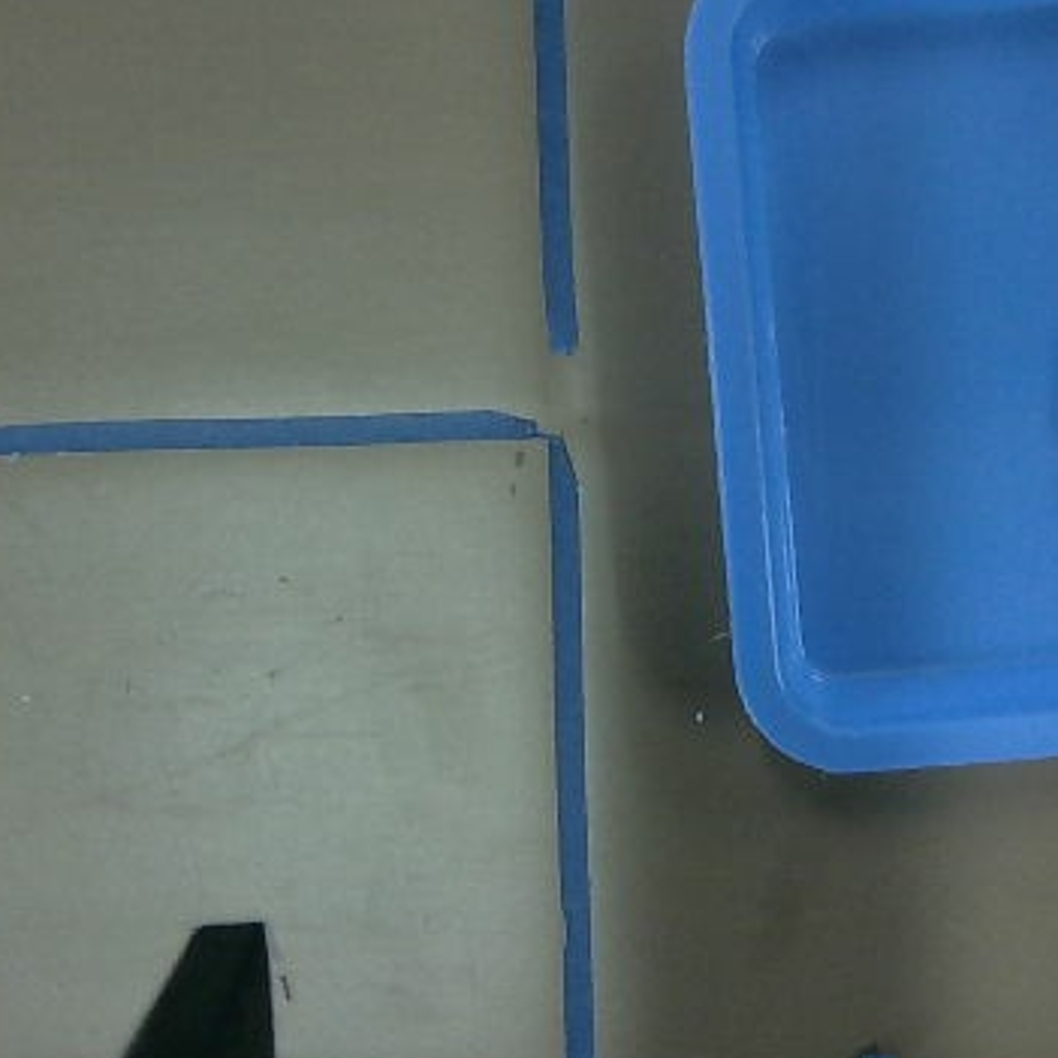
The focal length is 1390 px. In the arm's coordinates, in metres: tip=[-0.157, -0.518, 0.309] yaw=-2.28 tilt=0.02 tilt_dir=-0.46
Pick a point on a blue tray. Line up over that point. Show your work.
Blue tray: at (1014, 149)
Where the gripper would land: (638, 523)
Offset right in the image ≈ 0.125 m
Offset up in the image ≈ 0.124 m
Image right, in the arm's axes = (cos(yaw), sin(yaw)) = (cos(-2.28), sin(-2.28)) = (-0.651, -0.759)
Image up, in the arm's axes = (-sin(yaw), cos(yaw)) = (0.759, -0.651)
Move = offset right × image right + offset up × image up = 0.125 × (-0.651, -0.759) + 0.124 × (0.759, -0.651) = (0.013, -0.176) m
Goal = tip + move = (-0.157, -0.518) + (0.013, -0.176) = (-0.144, -0.694) m
Length of the move = √(0.013² + (-0.176)²) = 0.176 m
Lined up before moving (within 0.02 m)? 0.176 ≥ 0.02, so no
